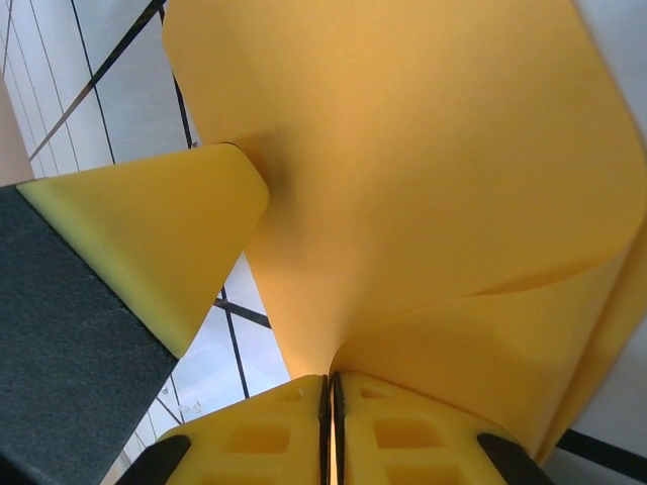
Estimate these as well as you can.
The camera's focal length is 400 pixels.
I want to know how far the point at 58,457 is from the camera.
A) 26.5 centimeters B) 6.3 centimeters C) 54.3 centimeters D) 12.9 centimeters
B)
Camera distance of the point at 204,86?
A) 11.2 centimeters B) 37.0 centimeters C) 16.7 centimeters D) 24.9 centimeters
A)
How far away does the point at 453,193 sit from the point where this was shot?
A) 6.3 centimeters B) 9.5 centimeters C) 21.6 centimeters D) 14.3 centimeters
A)
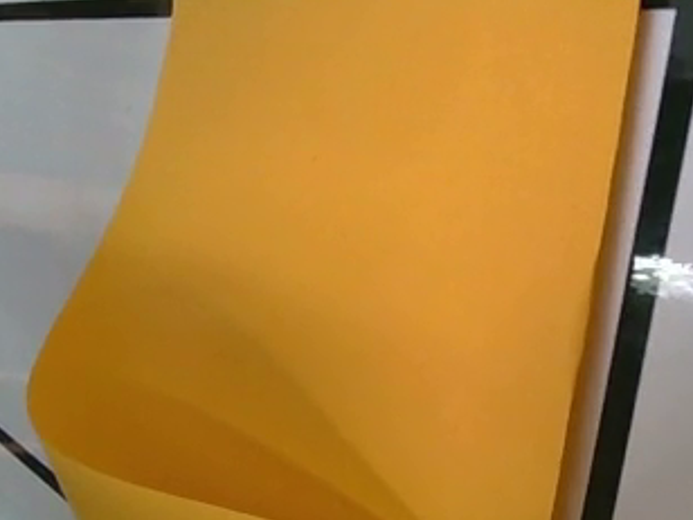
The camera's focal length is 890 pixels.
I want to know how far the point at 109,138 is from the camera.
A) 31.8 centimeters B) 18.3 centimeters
B)
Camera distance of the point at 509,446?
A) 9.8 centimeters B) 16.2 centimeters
A)
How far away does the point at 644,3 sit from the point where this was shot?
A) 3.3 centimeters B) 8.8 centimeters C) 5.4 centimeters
B)
